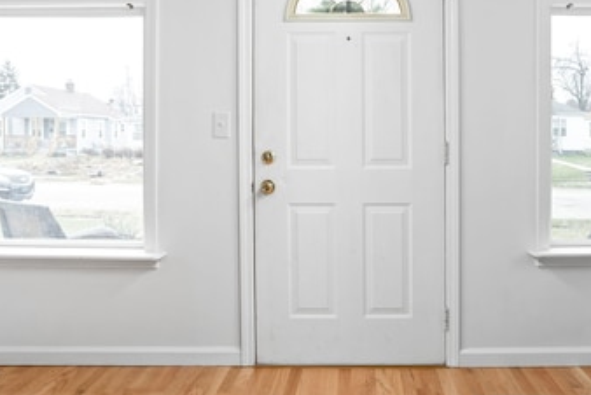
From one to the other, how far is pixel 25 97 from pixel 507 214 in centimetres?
254

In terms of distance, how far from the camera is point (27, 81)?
3.52 m

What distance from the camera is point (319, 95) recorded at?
3217mm

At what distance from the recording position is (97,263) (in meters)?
3.36

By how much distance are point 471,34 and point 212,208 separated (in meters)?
1.54

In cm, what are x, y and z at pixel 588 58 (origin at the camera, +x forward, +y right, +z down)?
(317, 149, -70)

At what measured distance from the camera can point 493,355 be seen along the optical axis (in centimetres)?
322

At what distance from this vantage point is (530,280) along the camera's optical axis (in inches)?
126

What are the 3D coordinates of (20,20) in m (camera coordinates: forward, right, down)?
(3.47, -1.41, -0.92)

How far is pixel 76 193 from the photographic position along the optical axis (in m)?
3.54

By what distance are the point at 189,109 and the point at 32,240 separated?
1.09m

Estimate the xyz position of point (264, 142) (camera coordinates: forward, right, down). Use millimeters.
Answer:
(3269, -147, -276)

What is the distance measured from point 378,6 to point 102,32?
142 centimetres

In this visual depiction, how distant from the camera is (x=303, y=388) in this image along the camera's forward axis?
9.93ft

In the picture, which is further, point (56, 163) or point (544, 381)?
point (56, 163)

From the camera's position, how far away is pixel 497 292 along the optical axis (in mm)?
3214

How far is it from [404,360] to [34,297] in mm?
1854

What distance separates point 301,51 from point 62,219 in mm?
1523

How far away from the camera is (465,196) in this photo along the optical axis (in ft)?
10.5
